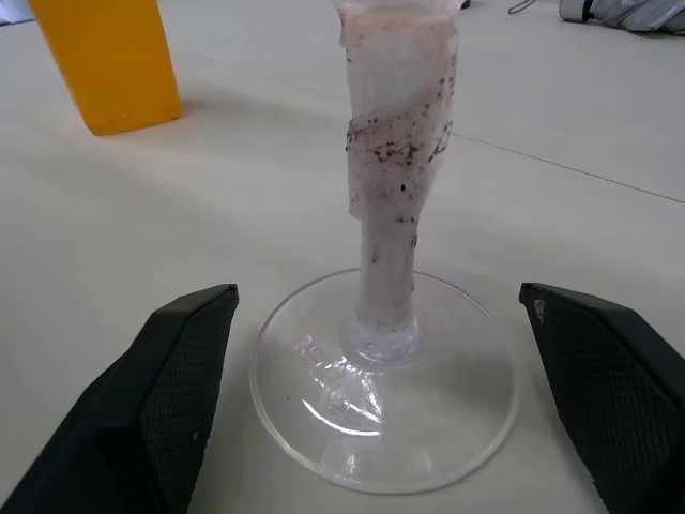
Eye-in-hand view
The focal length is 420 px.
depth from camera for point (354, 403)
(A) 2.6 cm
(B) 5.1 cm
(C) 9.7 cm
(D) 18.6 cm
C
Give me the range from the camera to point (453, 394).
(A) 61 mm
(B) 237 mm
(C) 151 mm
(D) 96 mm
D
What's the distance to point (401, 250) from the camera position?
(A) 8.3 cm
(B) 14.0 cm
A
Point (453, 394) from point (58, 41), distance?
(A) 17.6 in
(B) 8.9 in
B
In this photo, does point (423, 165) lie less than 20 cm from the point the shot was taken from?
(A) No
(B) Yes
B
